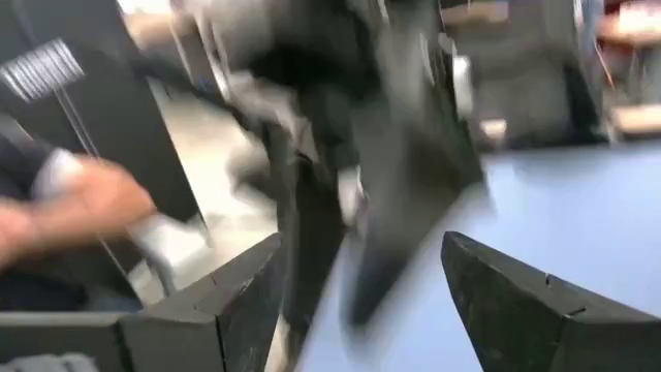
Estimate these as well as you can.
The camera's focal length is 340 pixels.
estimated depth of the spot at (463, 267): 90 mm.
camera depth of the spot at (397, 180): 124 mm.
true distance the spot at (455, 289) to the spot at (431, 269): 343 mm.
